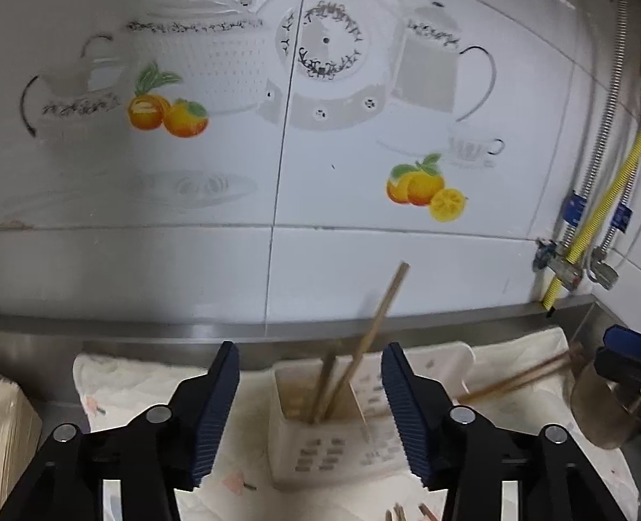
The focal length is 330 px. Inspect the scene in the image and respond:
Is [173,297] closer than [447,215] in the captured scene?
Yes

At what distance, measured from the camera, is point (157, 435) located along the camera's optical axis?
66 millimetres

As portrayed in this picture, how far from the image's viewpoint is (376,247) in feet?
1.088

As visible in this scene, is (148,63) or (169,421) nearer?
(169,421)

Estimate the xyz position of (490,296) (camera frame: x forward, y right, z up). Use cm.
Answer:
(42.2, 23.7, -4.9)

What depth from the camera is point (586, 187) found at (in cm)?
32.3

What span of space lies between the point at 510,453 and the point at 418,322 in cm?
32.9

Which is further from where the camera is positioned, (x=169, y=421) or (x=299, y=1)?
(x=299, y=1)

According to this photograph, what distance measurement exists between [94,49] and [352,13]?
0.203 metres

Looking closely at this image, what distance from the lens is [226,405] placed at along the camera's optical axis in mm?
98

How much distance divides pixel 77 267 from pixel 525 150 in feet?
1.596

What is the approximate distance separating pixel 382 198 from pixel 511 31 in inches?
9.13

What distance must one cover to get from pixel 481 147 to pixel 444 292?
7.11 inches

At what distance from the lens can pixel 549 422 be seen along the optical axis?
0.378 meters

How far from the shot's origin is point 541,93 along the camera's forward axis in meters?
0.280

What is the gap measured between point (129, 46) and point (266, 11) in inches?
4.18

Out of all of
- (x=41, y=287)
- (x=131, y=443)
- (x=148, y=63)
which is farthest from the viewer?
(x=41, y=287)

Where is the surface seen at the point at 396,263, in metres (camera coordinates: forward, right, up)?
(0.348, 0.080, -0.003)

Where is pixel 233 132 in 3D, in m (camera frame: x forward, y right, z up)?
(0.240, -0.067, 0.100)

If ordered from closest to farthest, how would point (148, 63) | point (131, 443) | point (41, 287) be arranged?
point (131, 443) < point (148, 63) < point (41, 287)

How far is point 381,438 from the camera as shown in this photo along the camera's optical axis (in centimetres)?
24.4

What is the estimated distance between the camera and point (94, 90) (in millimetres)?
188

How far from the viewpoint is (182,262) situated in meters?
0.286
